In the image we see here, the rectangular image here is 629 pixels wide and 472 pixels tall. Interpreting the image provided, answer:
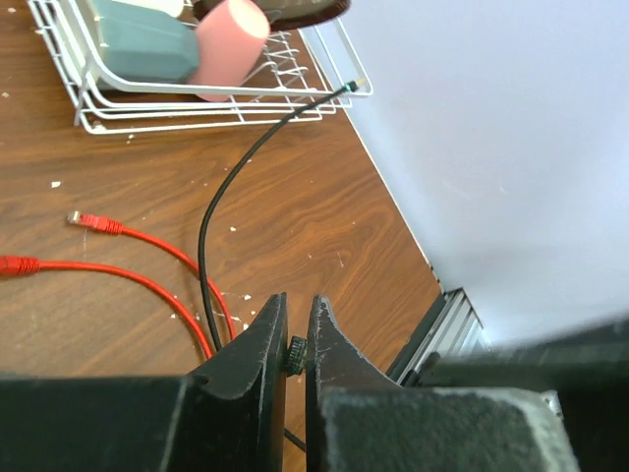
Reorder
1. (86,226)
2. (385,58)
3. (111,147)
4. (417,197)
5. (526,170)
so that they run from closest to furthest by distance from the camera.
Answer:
(86,226)
(111,147)
(526,170)
(385,58)
(417,197)

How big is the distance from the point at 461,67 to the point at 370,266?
1.231 ft

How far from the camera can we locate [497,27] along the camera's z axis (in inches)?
23.63

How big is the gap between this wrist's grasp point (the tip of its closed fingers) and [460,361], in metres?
0.072

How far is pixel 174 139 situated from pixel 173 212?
0.310 feet

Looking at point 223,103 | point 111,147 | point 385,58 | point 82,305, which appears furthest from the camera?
point 385,58

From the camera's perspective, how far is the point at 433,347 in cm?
66.2

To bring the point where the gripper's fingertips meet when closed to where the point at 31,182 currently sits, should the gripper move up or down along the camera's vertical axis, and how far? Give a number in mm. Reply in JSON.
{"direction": "up", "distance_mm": 74}

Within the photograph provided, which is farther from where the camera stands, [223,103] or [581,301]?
[581,301]

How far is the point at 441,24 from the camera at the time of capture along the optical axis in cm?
64.2

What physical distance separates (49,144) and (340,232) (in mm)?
383

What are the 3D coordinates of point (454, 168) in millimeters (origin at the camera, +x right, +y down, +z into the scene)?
(251, -132, 717)

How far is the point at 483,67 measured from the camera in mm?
631

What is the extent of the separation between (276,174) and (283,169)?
1.8 cm

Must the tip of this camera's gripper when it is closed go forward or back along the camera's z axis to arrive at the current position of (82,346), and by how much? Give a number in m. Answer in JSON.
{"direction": "forward", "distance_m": 0.166}

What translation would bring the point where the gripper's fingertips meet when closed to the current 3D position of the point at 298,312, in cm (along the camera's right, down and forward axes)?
(-2.0, 6.8, 33.8)

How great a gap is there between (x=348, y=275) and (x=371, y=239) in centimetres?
10.1

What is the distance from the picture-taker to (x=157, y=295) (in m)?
0.372

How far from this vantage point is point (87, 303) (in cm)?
32.7

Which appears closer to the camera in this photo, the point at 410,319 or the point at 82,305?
the point at 82,305

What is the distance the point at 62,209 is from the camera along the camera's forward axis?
339mm

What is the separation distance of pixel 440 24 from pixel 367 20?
5.54 inches

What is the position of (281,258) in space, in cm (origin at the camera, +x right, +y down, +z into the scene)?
(-5.1, 2.5, 49.8)

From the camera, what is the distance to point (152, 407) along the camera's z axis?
3.2cm

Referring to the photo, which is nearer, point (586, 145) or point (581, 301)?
point (586, 145)

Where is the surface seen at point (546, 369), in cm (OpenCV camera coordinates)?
(8.6, 5.0, 14.5)

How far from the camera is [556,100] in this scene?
592mm
